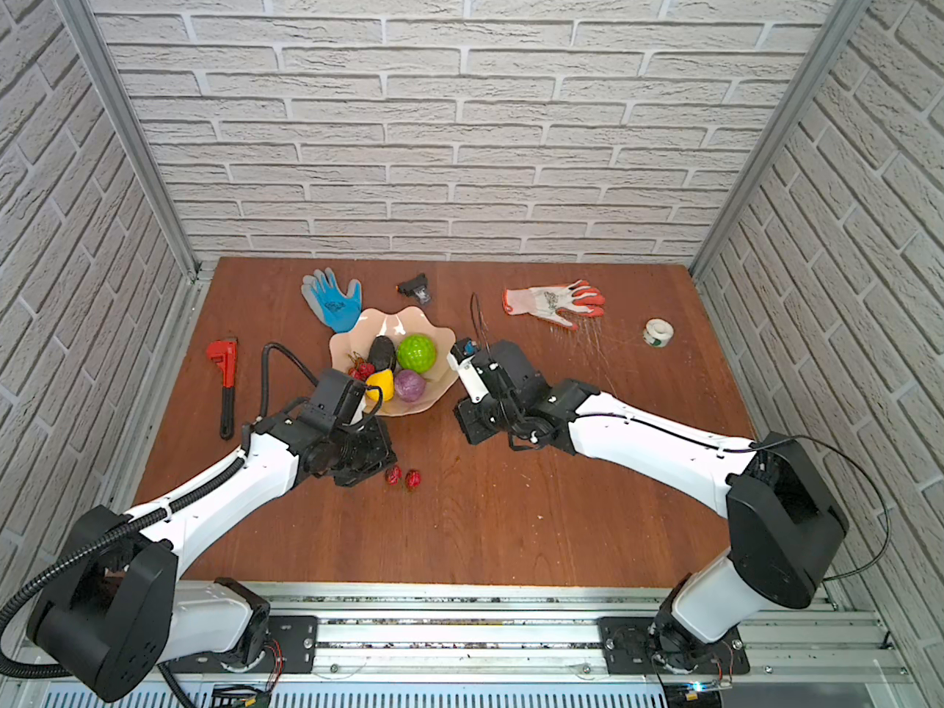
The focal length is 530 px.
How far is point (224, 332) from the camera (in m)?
1.125
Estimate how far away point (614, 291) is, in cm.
122.8
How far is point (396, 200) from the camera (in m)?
1.148
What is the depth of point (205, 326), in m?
1.133
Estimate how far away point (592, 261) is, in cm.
128.2
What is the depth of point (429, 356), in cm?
100.3
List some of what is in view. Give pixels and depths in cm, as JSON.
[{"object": "green bumpy fake fruit", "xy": [417, 353], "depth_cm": 99.4}, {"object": "purple fake cabbage", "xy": [409, 385], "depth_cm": 96.7}, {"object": "white tape roll", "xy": [658, 332], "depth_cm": 110.5}, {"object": "black small relay part", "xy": [418, 287], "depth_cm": 118.7}, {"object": "blue work glove", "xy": [338, 311], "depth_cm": 114.4}, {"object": "white red work glove", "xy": [556, 303], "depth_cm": 117.7}]
